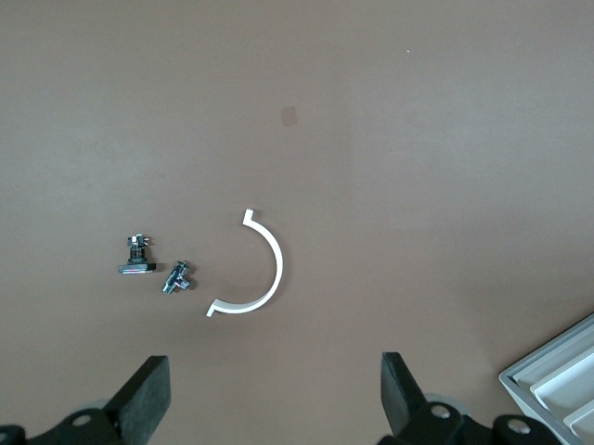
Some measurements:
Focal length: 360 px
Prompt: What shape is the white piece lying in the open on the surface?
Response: A curved arc, like a backwards C

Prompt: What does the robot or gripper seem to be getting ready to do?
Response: Pick up small parts

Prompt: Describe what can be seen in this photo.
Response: A plain brownish surface holds a white curved piece and two small dark parts with shiny areas. Two black gripper fingers reach in from the bottom edge. Part of a grey and white tray with compartments shows at the lower right.

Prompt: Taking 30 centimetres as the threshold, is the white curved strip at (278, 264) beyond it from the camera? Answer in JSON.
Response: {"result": true}

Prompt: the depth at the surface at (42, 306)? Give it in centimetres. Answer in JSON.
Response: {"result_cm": 63.9}

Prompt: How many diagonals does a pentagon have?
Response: A pentagon has five diagonals.

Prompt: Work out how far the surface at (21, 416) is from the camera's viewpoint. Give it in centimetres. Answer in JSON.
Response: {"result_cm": 66.1}

